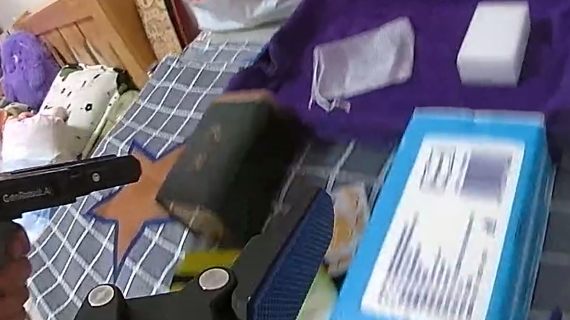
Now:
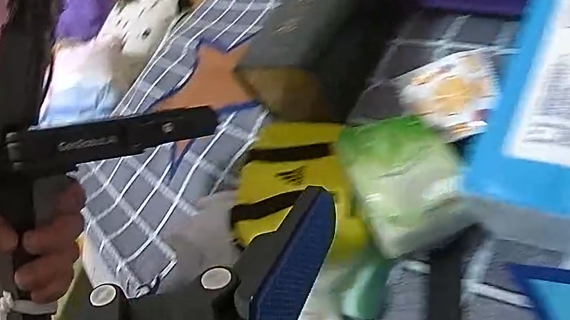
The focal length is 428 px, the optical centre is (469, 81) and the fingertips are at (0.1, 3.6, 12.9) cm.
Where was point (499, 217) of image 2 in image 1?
out of view
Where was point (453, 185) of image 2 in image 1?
out of view
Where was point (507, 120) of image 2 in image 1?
[363, 280]
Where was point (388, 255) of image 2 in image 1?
out of view
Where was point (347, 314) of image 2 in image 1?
out of view
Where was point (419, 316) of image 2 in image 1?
out of view
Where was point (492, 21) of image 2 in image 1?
[380, 148]
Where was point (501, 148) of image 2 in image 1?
[355, 306]
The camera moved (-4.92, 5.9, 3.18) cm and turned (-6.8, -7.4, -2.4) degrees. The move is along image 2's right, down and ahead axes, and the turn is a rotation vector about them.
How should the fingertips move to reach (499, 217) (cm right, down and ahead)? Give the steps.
Same point in image 1: out of view, so can't triangulate
Depth by eye ≈ 18.1 cm
Right of the camera ≈ 1.3 cm
Down from the camera ≈ 6.0 cm
From the fingertips = (right, down, depth) - fingertips = (1.3, 6.0, 18.1) - (0.1, 3.6, 12.9) = (1.2, 2.4, 5.2) cm
Between the fingers? no
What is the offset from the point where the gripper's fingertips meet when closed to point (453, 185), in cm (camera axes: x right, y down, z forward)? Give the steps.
Same point in image 1: out of view, so can't triangulate
Depth by eye ≈ 20.4 cm
Right of the camera = (x - centre x) × depth / focal length = (453 - 469) × 20.4 / 428 = -0.8 cm
Down from the camera = (y - centre y) × depth / focal length = (185 - 81) × 20.4 / 428 = 5.0 cm
From the fingertips = (right, down, depth) - fingertips = (-0.8, 5.0, 20.4) - (0.1, 3.6, 12.9) = (-0.9, 1.4, 7.5) cm
Between the fingers? no
